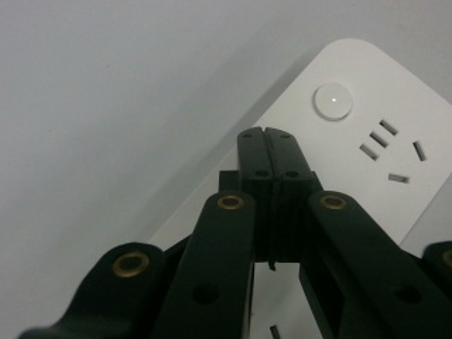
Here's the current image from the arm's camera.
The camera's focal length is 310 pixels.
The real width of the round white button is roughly 16 mm.
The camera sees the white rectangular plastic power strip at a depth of 118 mm.
